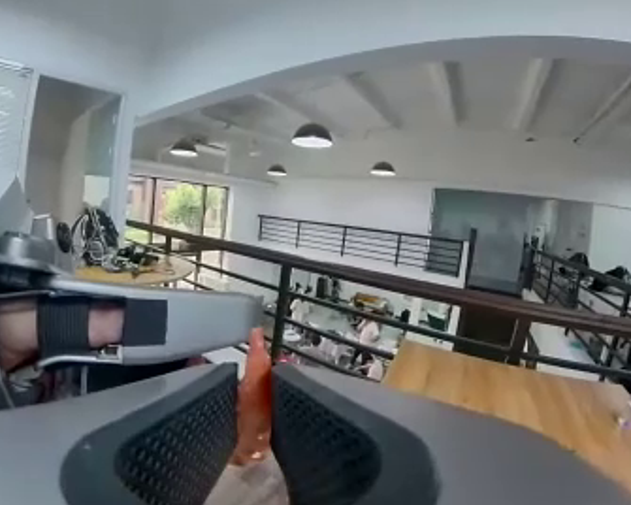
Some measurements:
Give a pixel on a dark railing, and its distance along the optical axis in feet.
(503, 308), 3.7 ft
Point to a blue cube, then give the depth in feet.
Not in the image
